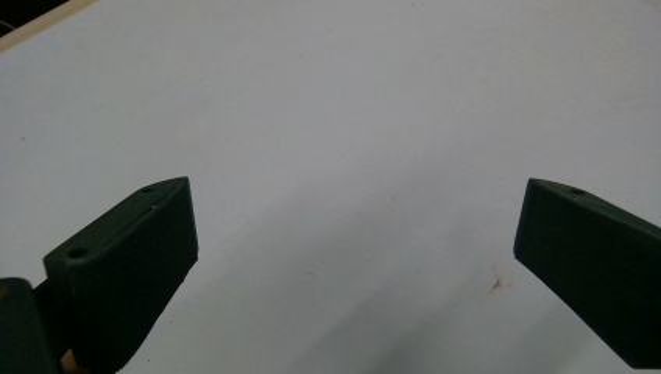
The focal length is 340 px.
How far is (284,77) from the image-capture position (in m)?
0.218

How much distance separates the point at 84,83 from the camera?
0.838 ft

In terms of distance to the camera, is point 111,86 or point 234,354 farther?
point 111,86

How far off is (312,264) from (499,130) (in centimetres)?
11.4

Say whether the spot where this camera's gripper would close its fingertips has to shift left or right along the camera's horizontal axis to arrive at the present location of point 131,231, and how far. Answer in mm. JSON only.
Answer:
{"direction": "left", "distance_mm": 48}

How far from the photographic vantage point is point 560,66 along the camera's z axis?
18.3 cm

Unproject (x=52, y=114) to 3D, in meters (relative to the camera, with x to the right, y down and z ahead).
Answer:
(-0.202, -0.053, 0.243)

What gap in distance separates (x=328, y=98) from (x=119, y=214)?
149mm

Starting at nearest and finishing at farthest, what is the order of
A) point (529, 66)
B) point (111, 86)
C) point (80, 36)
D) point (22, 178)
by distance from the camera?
point (529, 66) → point (22, 178) → point (111, 86) → point (80, 36)

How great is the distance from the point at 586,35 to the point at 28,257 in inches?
13.17

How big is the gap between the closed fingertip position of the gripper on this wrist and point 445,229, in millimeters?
59

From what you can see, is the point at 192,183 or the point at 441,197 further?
the point at 192,183

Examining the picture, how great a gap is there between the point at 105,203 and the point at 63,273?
163 mm

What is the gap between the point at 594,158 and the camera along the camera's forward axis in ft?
0.504

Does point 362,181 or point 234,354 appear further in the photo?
point 362,181

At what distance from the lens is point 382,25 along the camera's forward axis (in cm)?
22.5

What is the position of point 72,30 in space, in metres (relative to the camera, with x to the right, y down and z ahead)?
(-0.229, -0.140, 0.298)

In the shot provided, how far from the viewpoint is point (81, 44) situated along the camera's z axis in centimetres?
28.4

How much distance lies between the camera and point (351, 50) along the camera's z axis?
8.59 inches

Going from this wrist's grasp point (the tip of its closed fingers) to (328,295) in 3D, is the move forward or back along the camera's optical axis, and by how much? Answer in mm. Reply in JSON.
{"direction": "forward", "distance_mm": 33}

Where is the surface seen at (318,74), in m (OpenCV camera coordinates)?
(-0.008, -0.071, 0.213)

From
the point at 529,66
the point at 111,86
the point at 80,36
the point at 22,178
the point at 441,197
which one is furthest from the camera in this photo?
the point at 80,36

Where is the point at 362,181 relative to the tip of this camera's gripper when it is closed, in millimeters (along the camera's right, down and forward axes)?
(6, -5, 58)

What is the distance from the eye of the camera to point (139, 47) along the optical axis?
265 millimetres

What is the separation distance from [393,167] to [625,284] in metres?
0.110

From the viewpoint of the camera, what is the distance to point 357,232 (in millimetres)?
156
